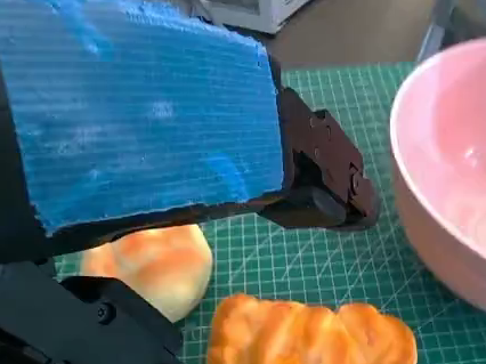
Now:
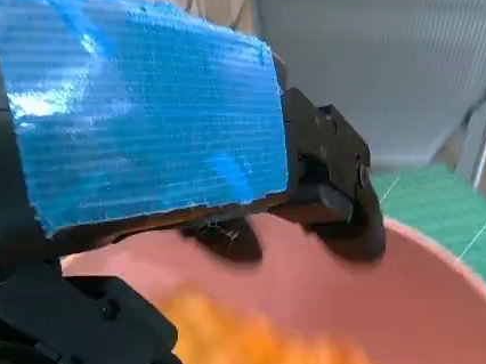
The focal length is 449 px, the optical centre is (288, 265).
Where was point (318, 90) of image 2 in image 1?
out of view
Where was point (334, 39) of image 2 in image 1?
out of view
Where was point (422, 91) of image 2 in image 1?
out of view
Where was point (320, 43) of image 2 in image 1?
out of view
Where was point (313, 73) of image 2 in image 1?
out of view
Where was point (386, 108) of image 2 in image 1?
out of view
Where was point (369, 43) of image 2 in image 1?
out of view
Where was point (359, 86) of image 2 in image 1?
out of view
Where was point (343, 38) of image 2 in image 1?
out of view
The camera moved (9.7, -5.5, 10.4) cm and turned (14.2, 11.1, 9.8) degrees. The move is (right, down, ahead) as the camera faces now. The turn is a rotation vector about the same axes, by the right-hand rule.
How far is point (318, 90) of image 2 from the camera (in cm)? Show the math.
Same point in image 1: out of view, so can't triangulate
Depth by eye ≈ 80.6 cm
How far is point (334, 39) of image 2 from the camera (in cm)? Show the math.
Same point in image 1: out of view, so can't triangulate
Depth by eye ≈ 73.9 cm
